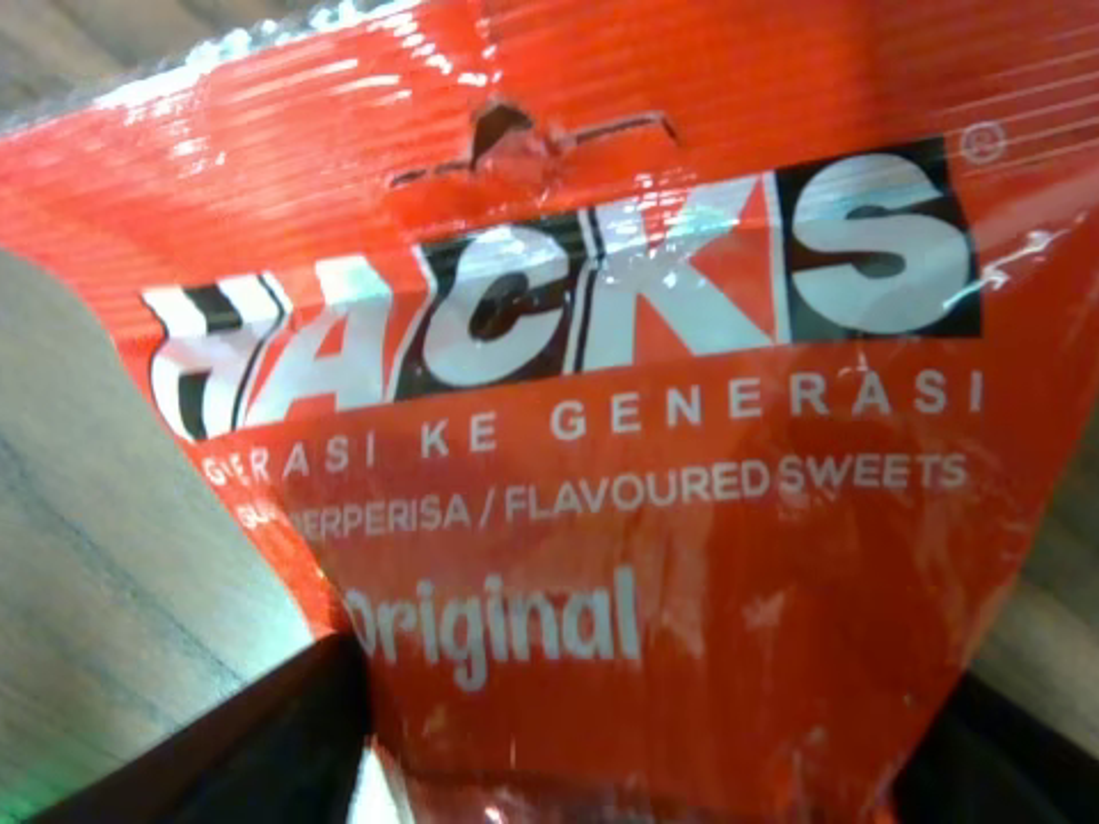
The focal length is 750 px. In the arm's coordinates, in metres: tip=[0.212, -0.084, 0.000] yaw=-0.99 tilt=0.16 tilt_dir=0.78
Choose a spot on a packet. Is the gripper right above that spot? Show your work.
Packet: at (605, 296)
Spot straight below the gripper: (616, 615)
Error right in the picture ≈ -0.001 m
Error up in the picture ≈ 0.049 m
Picture right, in the arm's axes = (cos(yaw), sin(yaw)) = (cos(-0.99), sin(-0.99)) = (0.549, -0.836)
Picture up, in the arm's axes = (-sin(yaw), cos(yaw)) = (0.836, 0.549)
Move = error right × picture right + error up × picture up = -0.001 × (0.549, -0.836) + 0.049 × (0.836, 0.549) = (0.040, 0.028) m
New position = tip + move = (0.212, -0.084) + (0.040, 0.028) = (0.252, -0.056) m
Length of the move = √(0.040² + 0.028²) = 0.049 m
Lined up (within 0.02 m)? 0.049 ≥ 0.02, so no
